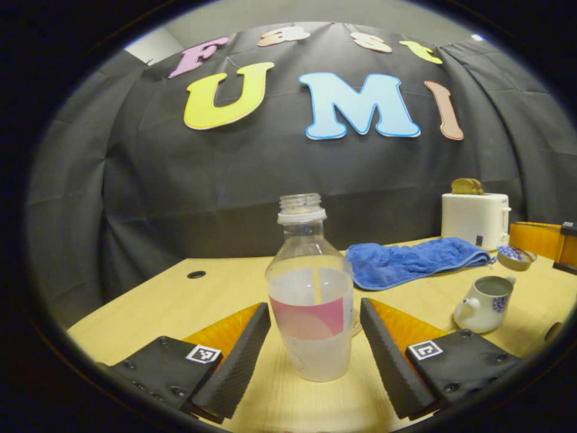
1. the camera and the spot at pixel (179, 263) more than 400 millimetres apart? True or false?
True.
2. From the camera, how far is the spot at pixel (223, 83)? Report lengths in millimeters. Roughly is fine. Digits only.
479
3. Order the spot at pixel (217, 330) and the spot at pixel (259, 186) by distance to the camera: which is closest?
spot at pixel (217, 330)
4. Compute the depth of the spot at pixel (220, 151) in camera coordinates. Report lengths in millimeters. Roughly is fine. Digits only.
510
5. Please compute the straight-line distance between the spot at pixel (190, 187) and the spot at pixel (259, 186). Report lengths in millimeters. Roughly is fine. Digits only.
225
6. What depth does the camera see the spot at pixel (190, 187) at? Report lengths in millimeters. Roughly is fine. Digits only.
533
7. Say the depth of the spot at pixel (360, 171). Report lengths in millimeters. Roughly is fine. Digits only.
486
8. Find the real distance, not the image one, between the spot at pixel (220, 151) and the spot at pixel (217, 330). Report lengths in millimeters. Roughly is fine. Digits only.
533
